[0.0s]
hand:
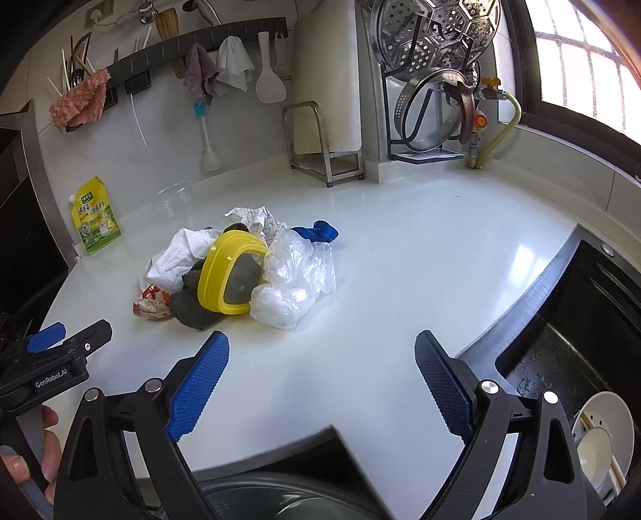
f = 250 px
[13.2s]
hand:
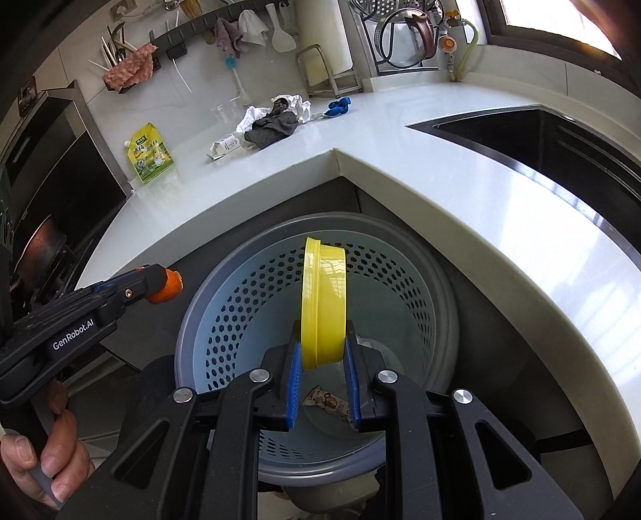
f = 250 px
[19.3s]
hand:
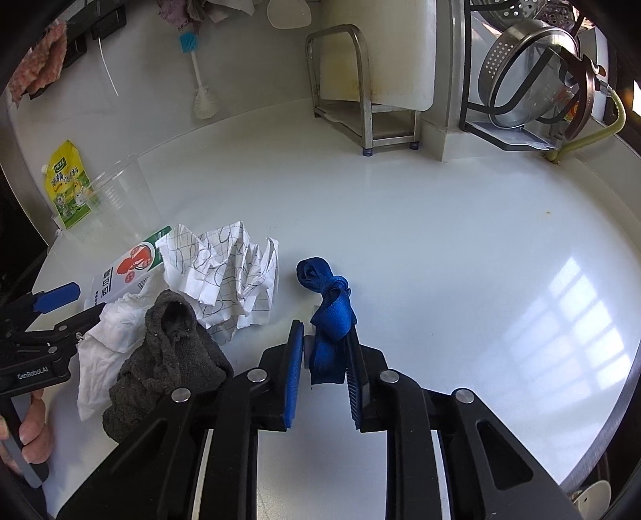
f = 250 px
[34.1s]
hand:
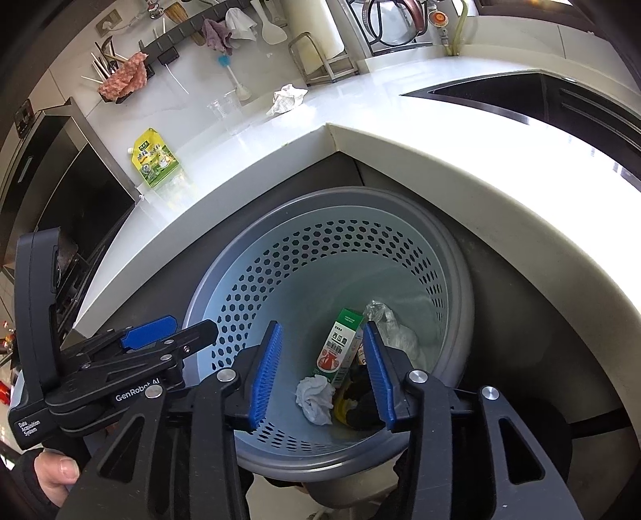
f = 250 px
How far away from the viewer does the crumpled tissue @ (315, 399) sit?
The camera is 31.8 centimetres from the crumpled tissue @ (315, 399).
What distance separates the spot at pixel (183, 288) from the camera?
Its depth is about 29.1 centimetres.
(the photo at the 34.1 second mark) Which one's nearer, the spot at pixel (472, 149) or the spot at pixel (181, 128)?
The spot at pixel (472, 149) is the nearer one.
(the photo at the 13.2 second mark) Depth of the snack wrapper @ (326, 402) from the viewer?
Depth: 35.9 centimetres.
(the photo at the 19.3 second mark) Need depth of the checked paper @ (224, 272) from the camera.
That's 11.3 centimetres.
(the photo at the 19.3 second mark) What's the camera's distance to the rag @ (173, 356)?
8.6 centimetres, roughly.
